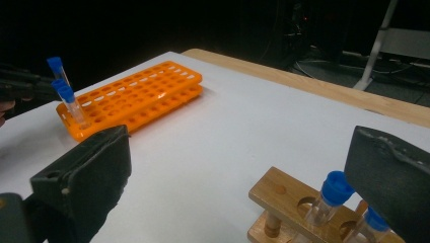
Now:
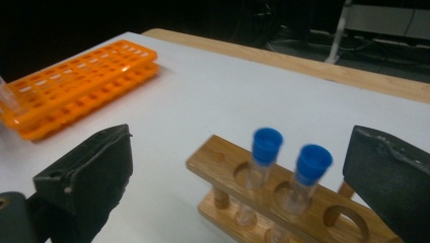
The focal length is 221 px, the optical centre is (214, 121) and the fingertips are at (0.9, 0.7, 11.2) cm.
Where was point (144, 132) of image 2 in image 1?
[190, 151]
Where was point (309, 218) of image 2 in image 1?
out of view
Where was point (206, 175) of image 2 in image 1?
[270, 207]
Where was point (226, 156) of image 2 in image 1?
[287, 189]
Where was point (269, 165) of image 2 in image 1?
[336, 205]
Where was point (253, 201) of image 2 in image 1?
[316, 237]
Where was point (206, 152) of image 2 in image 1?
[267, 183]
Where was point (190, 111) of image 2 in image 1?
[233, 134]
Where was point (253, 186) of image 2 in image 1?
[317, 222]
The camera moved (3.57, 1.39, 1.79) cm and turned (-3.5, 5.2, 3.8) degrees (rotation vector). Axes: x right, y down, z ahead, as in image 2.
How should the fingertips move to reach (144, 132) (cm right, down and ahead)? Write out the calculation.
Same point in image 1: (190, 151)
Lens distortion: small
With the camera's turn undone = (190, 151) rotated by (3.5, -5.2, -3.8) degrees = (171, 140)
Parallax in x = 171 - 144 = 27 px
Pixels from centre = 171 - 214 = -43 px
Depth = (focal length * move right - pixels from centre * move ahead) / parallax = (221 * 3.57 - (-43) * 1.79) / 27 = (788.97 - (-76.97)) / 27 = 865.94 / 27 = 32.1 cm
Right of the camera = (x - centre x) * depth / focal length = (144 - 214) * 32.1 / 221 = -10.2 cm
Down from the camera = (y - centre y) * depth / focal length = (132 - 121) * 32.1 / 221 = 1.6 cm
From the fingertips = (right, down, depth) - fingertips = (-10.2, 1.6, 32.1) - (0.9, 0.7, 11.2) = (-11.1, 0.9, 20.9) cm
Is that point where the fingertips would close? no
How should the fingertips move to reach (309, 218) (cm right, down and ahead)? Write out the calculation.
Same point in image 1: out of view, so can't triangulate
Depth by eye: about 12.5 cm
Right of the camera = (x - centre x) * depth / focal length = (309 - 214) * 12.5 / 221 = 5.4 cm
Down from the camera = (y - centre y) * depth / focal length = (218 - 121) * 12.5 / 221 = 5.5 cm
From the fingertips = (right, down, depth) - fingertips = (5.4, 5.5, 12.5) - (0.9, 0.7, 11.2) = (4.5, 4.8, 1.3) cm
Is that point where the fingertips would close? no
